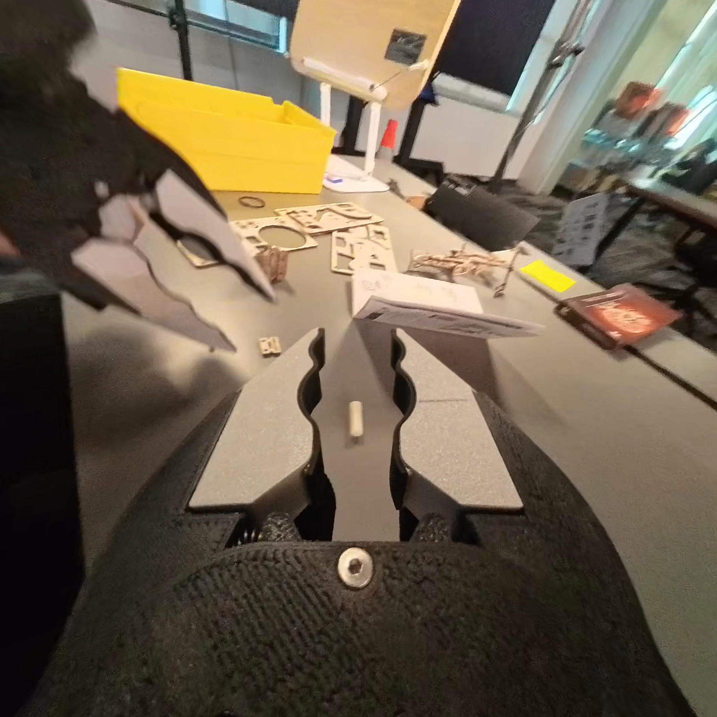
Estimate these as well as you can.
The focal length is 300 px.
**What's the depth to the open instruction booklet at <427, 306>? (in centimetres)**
25.4 cm

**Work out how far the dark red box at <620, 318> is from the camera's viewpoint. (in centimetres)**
43.9 cm

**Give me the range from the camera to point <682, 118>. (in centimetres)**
441.7 cm

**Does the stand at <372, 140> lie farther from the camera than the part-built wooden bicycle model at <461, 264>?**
yes

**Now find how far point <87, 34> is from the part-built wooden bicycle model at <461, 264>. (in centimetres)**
38.5 cm

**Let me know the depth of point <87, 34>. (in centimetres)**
9.5 cm

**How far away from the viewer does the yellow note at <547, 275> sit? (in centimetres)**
54.5 cm

